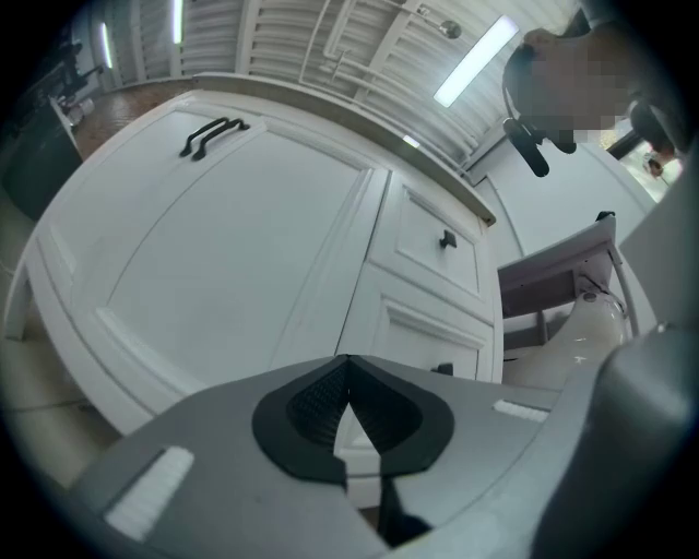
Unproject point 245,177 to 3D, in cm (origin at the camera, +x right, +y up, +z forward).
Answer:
(-13.7, 13.1, 17.6)

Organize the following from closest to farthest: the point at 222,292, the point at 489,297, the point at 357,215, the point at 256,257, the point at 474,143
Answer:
1. the point at 222,292
2. the point at 256,257
3. the point at 357,215
4. the point at 489,297
5. the point at 474,143

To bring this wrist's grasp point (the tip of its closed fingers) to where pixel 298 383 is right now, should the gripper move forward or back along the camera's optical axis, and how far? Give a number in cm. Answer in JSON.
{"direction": "back", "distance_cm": 4.2}

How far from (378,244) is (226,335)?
0.631 feet

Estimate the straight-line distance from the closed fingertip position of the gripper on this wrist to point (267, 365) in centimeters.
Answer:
8.4

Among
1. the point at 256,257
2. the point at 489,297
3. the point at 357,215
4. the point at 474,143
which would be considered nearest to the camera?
the point at 256,257

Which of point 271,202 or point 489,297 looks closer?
point 271,202

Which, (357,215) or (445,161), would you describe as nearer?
(357,215)

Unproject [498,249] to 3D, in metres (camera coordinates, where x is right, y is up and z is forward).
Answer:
(1.193, 0.222, 1.049)

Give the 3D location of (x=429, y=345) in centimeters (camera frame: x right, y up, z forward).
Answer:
(10.3, -8.8, 19.1)

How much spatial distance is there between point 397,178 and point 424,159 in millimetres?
134

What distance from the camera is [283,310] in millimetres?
145

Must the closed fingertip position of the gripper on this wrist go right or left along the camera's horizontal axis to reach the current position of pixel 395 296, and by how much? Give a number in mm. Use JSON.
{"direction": "right", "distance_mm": 46}

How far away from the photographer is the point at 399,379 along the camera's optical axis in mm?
73

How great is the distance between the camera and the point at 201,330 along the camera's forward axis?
113 mm

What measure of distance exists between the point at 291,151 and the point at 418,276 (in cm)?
27.7

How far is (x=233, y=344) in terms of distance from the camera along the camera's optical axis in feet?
0.393

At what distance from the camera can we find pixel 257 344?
127 millimetres

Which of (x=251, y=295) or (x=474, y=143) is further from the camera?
(x=474, y=143)

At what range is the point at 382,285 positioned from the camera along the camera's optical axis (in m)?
0.188

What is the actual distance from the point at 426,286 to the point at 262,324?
0.661 ft

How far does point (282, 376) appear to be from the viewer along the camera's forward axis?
7.4cm

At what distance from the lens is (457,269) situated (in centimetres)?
26.4

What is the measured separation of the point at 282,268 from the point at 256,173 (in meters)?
0.147

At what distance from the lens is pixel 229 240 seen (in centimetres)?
14.7

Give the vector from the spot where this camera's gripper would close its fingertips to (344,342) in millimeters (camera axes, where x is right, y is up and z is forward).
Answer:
(-13, -9, 41)

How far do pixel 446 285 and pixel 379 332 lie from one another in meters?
0.139
